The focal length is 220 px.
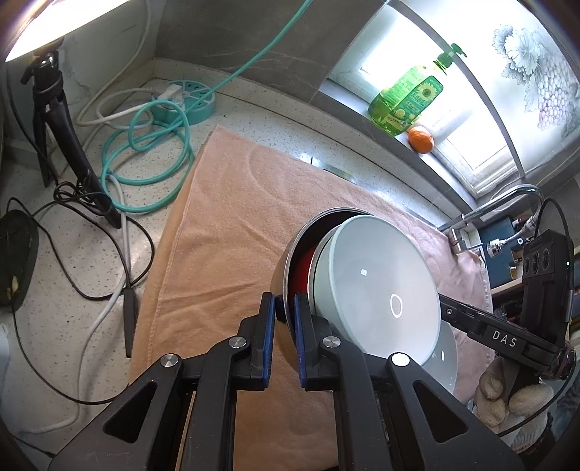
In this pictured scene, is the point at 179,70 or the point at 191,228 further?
the point at 179,70

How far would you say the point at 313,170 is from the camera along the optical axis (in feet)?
1.08

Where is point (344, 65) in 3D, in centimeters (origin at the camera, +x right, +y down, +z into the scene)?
(13.9, -41.6, 39.3)

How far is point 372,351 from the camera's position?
4.69 inches

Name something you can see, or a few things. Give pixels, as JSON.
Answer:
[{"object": "window", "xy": [482, 108]}]

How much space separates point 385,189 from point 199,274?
44.1 centimetres

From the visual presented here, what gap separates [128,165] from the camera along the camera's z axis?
238 millimetres

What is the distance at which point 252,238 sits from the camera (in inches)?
9.39

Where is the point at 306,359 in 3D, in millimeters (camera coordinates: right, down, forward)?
(7, 42, 71)

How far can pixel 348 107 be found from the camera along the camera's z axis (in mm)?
393

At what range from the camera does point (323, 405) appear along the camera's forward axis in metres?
0.20

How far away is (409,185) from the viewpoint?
1.772 ft

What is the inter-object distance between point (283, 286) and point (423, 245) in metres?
0.40

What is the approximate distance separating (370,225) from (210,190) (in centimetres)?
17.5

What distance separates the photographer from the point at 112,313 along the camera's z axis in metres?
0.17

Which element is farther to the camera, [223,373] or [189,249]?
[189,249]

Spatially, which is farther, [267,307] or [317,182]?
[317,182]

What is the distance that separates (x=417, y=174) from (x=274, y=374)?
0.57m
